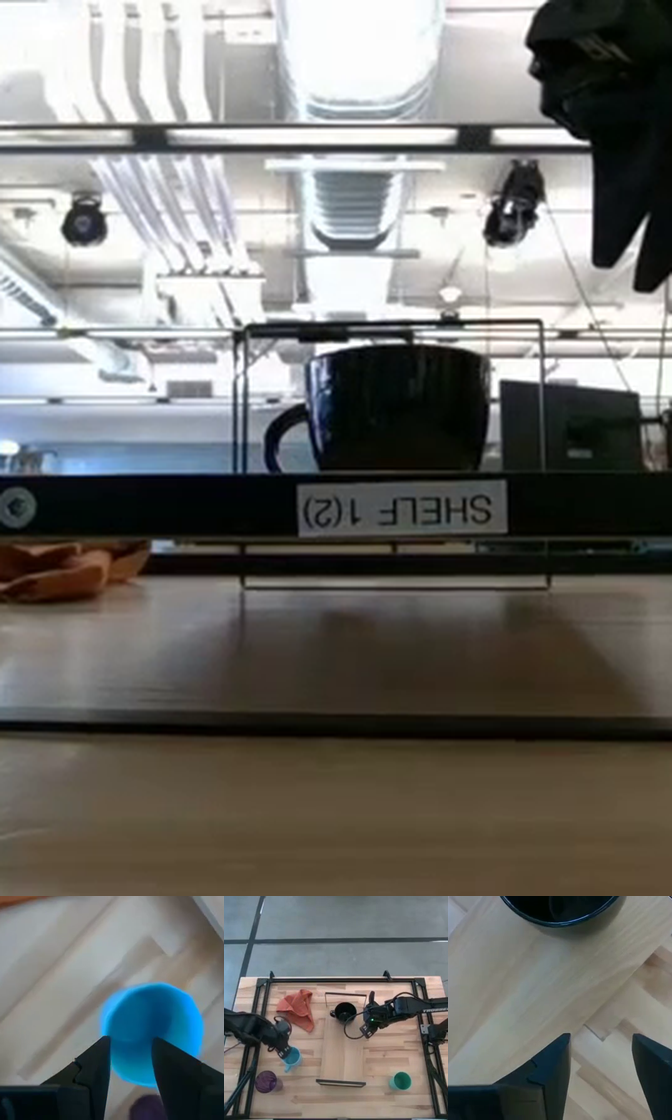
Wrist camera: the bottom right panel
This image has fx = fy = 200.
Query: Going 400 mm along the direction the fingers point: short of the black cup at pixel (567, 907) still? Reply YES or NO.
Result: NO
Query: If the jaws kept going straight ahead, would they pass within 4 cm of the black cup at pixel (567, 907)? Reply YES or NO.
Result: NO
